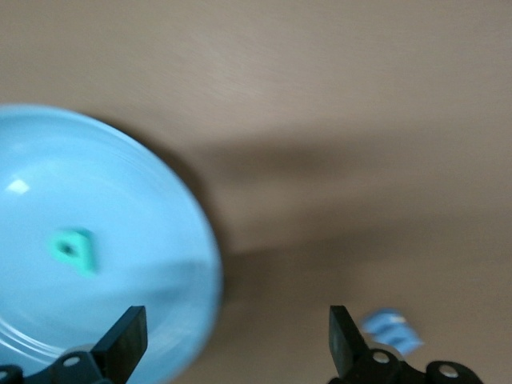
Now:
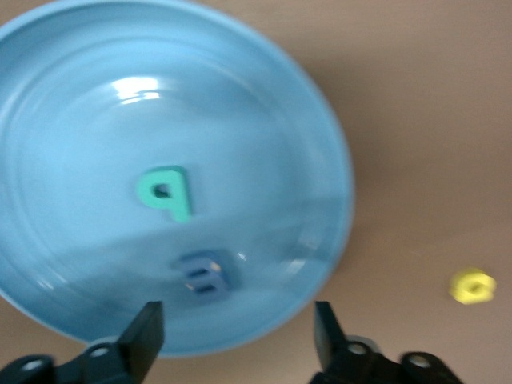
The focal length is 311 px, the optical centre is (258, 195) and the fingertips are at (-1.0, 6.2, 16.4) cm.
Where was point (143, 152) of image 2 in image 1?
[54, 216]
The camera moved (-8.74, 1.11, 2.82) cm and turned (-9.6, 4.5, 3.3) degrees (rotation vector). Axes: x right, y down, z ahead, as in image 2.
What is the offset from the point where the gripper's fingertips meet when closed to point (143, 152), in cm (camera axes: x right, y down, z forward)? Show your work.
Same point in image 1: (54, 216)
Lens distortion: small
With the camera's turn undone = (54, 216) rotated by (9.6, -4.5, -3.3) degrees = (17, 177)
Disparity in x = 17 - 143 = -126 px
Pixels from centre = 17 - 258 = -241 px
Depth = (focal length * move right - pixels from centre * move ahead) / disparity = (311 * (-8.74) - (-241) * 2.82) / (-126) = (-2718.14 - (-679.62)) / (-126) = -2038.52 / (-126) = 16.2 cm
Right of the camera = (x - centre x) * depth / focal length = (143 - 258) * 16.2 / 311 = -6.0 cm
Down from the camera = (y - centre y) * depth / focal length = (152 - 195) * 16.2 / 311 = -2.2 cm
Offset = (right, down, depth) - fingertips = (-6.0, -2.2, 16.2) - (-1.0, 6.2, 16.4) = (-5.0, -8.4, -0.2) cm
Between the fingers? no
